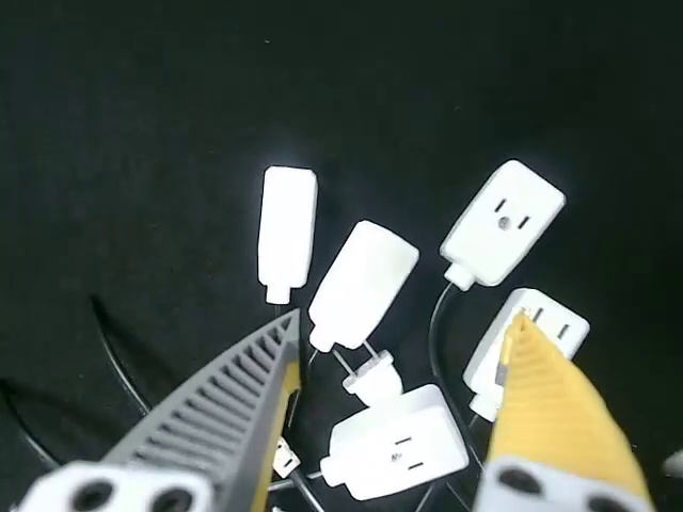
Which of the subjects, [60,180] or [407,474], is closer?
[407,474]

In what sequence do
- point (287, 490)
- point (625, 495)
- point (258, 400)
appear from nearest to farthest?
point (625, 495) < point (258, 400) < point (287, 490)

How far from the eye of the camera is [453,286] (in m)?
0.219

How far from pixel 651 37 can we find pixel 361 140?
0.488ft

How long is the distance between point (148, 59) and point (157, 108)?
0.026 meters

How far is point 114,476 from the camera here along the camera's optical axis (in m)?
0.073

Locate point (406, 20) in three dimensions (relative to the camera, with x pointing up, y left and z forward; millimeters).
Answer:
(111, -37, 237)

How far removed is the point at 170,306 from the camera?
22.3 cm

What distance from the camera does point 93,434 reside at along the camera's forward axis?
0.712 ft

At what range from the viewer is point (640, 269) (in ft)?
0.721

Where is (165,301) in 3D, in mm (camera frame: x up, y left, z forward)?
(-24, 75, 223)

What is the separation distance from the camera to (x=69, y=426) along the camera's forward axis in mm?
218

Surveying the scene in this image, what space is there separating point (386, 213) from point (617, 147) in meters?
0.111

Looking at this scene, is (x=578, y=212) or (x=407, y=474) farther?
(x=578, y=212)

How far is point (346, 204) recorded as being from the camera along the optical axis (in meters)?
0.227

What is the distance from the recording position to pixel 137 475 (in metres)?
0.073

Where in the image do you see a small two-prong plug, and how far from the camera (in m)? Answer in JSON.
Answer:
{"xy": [368, 372], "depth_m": 0.204}

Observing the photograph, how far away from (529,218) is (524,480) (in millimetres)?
148
